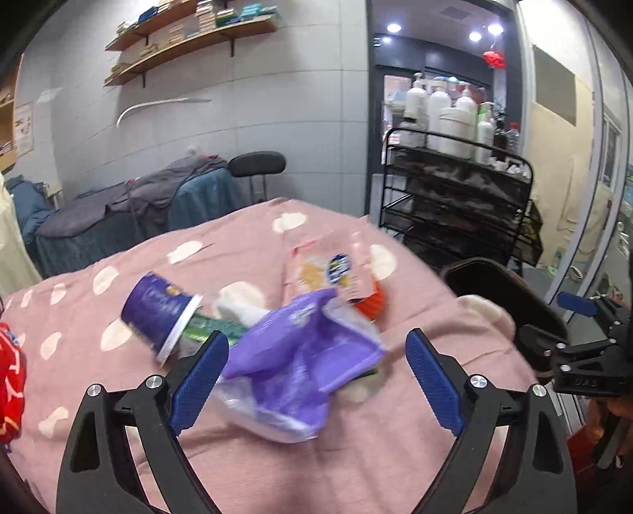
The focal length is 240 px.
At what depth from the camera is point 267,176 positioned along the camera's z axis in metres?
1.32

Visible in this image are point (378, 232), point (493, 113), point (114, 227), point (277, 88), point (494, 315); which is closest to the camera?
point (494, 315)

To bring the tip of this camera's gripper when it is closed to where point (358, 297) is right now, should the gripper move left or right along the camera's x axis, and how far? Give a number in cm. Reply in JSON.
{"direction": "right", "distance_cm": 4.1}

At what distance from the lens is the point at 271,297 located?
1.022 ft

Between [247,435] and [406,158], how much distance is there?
804 millimetres

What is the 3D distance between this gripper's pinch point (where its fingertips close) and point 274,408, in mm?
63

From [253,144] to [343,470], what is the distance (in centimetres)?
142.5

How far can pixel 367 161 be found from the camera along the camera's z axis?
1.23m

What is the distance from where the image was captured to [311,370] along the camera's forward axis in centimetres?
16.9

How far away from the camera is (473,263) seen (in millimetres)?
451

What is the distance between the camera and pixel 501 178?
509mm

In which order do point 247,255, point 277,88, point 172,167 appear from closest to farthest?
1. point 247,255
2. point 172,167
3. point 277,88

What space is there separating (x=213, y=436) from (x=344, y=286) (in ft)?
0.63

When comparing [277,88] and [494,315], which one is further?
[277,88]

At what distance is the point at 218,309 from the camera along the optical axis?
10.09 inches

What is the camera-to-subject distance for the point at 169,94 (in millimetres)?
1018

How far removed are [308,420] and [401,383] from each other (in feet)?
0.32

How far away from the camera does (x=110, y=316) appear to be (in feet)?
0.90

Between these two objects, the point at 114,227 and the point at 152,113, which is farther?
the point at 152,113

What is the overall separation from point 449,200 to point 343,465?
73.5 centimetres

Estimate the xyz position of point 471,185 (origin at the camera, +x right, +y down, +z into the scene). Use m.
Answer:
(0.441, -0.231, 0.568)

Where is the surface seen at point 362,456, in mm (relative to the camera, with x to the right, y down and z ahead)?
(33, 138, 134)

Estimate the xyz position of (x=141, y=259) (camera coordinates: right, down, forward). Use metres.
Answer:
(-0.344, -0.012, 0.384)

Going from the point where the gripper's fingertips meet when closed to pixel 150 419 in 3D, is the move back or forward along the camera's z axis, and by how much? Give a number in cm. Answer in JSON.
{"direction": "back", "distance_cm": 8.3}

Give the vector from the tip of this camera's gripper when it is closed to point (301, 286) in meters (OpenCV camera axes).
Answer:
(-0.019, -0.010, 0.165)

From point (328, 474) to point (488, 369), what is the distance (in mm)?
171

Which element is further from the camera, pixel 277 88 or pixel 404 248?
pixel 277 88
